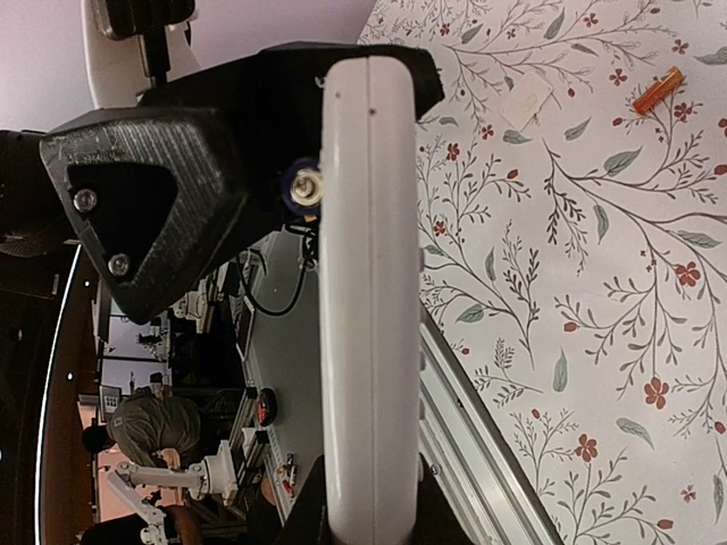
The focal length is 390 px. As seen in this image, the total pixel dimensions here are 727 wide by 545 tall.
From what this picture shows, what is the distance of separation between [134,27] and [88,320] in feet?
16.058

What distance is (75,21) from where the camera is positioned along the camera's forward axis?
0.406 metres

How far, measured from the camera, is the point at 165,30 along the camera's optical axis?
0.377ft

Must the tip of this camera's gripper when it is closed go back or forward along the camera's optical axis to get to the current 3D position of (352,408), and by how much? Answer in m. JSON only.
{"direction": "back", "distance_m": 0.034}

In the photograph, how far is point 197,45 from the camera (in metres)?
0.526

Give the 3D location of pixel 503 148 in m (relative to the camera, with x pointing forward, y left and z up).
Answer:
(0.309, -0.119, 0.105)

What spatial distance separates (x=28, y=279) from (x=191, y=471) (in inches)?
25.06

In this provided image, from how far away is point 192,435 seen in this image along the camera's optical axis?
96.83 inches

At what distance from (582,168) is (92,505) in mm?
4400

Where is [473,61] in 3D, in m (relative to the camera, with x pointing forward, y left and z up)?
(0.344, -0.109, 0.211)

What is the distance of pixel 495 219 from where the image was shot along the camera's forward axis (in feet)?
1.023

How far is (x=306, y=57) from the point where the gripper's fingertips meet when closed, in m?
0.131

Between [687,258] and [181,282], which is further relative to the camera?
[687,258]

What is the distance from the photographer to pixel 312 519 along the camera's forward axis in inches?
2.52

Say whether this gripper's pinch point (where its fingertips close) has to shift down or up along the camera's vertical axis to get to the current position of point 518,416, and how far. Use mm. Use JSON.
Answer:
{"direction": "down", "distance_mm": 59}

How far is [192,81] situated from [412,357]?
0.395 feet

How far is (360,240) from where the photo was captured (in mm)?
59

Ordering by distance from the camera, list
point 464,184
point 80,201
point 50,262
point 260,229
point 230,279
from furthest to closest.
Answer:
point 230,279
point 50,262
point 464,184
point 260,229
point 80,201

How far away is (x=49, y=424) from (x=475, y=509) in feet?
15.001

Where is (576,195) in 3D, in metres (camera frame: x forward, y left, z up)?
(0.247, -0.151, 0.054)

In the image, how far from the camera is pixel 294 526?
0.202 ft

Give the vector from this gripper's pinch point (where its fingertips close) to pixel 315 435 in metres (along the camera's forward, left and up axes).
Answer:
(0.457, 0.077, -0.197)

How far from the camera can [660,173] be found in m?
0.191

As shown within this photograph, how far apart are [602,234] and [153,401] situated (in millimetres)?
2913

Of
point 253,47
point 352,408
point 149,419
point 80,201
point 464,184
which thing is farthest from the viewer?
point 149,419

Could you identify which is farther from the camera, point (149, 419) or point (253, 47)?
point (149, 419)
